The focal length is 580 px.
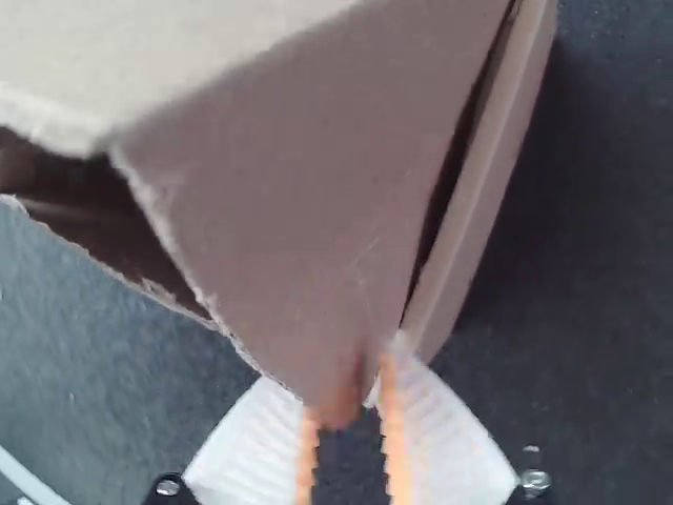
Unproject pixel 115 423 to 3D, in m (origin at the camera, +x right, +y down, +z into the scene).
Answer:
(-0.126, 0.087, 0.285)

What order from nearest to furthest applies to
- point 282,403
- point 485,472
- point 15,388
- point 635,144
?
point 485,472, point 282,403, point 635,144, point 15,388

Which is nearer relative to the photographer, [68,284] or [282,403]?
[282,403]

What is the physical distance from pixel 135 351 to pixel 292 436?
7.13 inches

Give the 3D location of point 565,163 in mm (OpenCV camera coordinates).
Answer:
(83, -38, 201)

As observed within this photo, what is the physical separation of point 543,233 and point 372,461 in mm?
118

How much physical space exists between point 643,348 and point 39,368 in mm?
325

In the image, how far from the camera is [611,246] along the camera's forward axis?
0.197 meters

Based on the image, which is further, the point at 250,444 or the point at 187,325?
the point at 187,325

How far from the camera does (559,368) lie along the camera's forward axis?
0.207 metres

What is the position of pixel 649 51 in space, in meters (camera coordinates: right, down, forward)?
(0.121, -0.085, 0.183)

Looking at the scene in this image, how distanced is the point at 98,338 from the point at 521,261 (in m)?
0.215

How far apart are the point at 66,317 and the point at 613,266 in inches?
10.86

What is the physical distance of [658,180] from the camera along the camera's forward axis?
18.7cm

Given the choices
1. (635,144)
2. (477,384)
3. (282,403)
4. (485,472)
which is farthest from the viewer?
(477,384)

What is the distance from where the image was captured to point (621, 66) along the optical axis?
0.188 metres

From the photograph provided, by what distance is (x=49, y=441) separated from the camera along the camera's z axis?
310 mm

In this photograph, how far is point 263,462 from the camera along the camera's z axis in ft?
0.364

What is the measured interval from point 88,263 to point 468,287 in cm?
19.5

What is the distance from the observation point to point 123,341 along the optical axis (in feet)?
0.905

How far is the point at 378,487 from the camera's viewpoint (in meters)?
0.235

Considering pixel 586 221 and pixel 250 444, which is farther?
pixel 586 221

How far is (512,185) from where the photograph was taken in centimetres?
20.8
